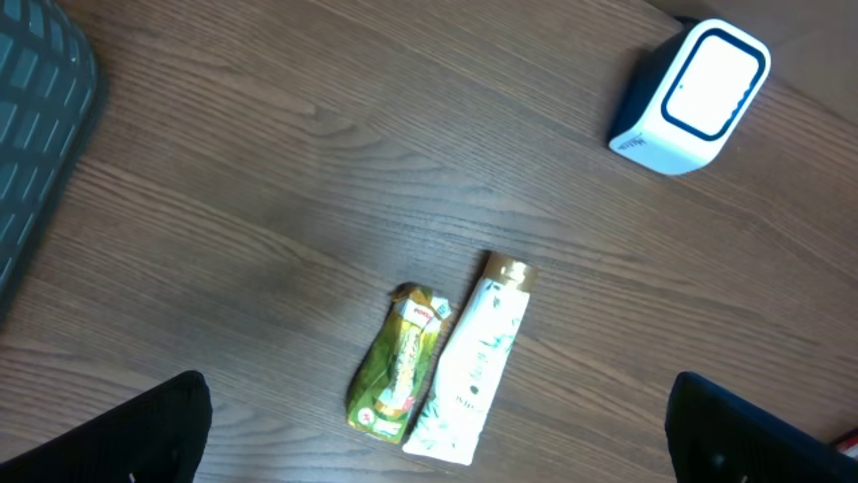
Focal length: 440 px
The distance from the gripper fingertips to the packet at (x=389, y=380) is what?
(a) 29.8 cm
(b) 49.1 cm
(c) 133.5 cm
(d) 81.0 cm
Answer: a
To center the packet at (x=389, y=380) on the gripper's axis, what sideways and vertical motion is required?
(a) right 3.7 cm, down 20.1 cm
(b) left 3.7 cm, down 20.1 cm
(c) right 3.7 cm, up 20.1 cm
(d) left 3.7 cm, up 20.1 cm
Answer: b
